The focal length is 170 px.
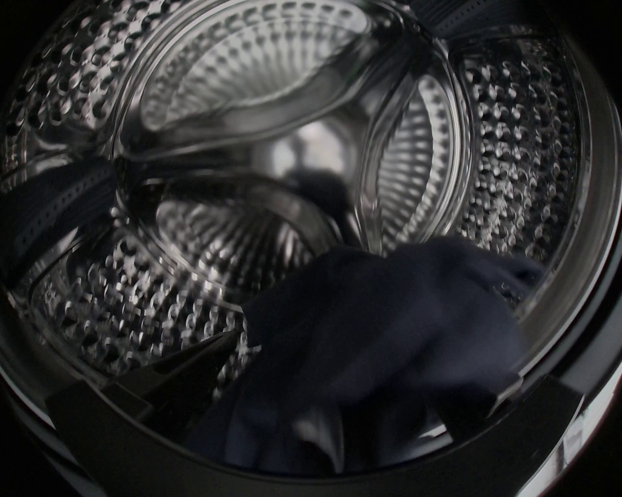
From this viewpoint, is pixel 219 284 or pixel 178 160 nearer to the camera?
pixel 178 160

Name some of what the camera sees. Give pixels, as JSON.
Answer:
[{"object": "navy garment", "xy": [388, 324]}, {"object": "drum", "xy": [260, 129]}]

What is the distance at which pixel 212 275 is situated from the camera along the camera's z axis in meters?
0.24

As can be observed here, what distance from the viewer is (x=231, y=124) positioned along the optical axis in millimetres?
123

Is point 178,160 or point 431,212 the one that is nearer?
point 178,160

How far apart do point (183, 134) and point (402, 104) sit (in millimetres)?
223

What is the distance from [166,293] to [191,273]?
0.174 ft

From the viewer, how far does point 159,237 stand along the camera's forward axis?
18.9cm

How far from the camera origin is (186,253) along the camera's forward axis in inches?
8.51

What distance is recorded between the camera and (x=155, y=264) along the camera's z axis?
0.600 ft

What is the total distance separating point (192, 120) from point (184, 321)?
0.24 metres

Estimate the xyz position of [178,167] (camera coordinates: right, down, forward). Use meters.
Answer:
(-0.141, -0.086, 0.139)

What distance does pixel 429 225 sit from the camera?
0.25 metres

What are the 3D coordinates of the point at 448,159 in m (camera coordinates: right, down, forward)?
(0.216, -0.139, 0.197)

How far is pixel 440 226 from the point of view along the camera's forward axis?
233 mm

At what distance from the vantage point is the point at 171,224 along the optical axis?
0.19m

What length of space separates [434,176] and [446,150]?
0.05 metres
